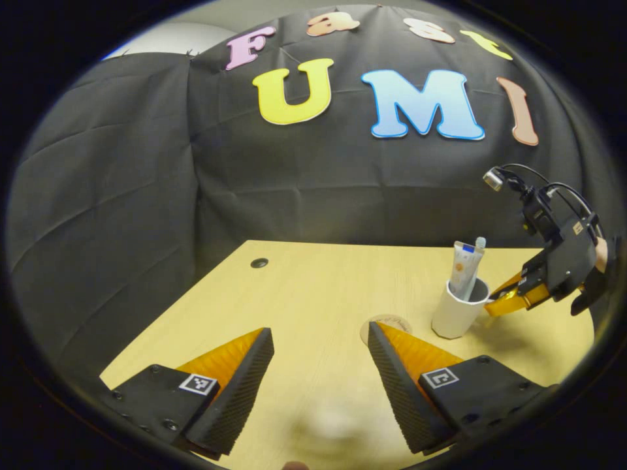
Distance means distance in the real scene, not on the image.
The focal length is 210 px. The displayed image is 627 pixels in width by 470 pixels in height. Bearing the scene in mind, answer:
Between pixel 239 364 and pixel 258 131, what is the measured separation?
0.887m

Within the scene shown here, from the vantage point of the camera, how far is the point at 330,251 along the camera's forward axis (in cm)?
60.9

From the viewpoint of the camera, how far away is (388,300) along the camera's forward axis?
389 millimetres

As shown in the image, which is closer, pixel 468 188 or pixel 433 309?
pixel 433 309

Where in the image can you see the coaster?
(364,331)

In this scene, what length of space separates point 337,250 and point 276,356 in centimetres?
39.2

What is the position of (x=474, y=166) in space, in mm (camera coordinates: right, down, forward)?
(573, -280, 533)

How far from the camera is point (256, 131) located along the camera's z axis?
741 mm

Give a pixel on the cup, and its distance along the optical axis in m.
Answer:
[458,309], 0.240 m

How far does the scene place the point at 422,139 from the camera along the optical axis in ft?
1.909

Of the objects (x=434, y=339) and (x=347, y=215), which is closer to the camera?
(x=434, y=339)

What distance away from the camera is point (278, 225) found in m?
0.868

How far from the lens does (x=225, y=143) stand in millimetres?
793

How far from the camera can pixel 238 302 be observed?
41.8 cm

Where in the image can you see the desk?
[315, 283]

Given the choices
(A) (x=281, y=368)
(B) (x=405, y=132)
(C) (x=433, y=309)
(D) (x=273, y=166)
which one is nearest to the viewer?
(A) (x=281, y=368)

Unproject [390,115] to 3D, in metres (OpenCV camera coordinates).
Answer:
(0.277, -0.491, 0.590)

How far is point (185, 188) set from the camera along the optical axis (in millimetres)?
821

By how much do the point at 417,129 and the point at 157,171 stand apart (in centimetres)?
106.0

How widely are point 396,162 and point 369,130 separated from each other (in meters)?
0.164
